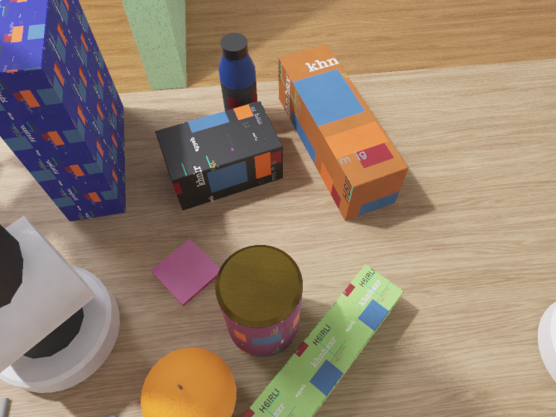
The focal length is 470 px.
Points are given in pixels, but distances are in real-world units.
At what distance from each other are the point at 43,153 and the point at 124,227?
0.132 meters

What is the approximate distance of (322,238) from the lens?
535mm

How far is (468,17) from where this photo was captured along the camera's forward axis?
189.7cm

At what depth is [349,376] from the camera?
1.503 ft

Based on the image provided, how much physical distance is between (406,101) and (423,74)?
0.196 ft

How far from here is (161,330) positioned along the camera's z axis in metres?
0.484

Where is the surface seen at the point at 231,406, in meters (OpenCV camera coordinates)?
(-0.040, 0.169, 0.402)

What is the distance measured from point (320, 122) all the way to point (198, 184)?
15.4 centimetres

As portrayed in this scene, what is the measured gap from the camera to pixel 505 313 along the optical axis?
1.601ft

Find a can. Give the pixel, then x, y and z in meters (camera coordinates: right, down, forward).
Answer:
(261, 299), at (-0.014, 0.074, 0.385)

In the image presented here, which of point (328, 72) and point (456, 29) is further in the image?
point (456, 29)

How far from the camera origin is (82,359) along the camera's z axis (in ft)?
1.431

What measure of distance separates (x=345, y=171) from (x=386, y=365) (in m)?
0.201

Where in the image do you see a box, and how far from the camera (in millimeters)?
(221, 154), 518 millimeters

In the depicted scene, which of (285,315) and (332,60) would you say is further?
(332,60)

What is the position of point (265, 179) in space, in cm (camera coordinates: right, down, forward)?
(-1.5, -3.4, 56.6)

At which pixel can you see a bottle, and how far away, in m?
[237,72], 0.534 m

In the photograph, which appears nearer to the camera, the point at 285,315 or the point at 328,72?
the point at 285,315

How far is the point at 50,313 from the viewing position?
1.230ft

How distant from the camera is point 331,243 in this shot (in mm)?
532
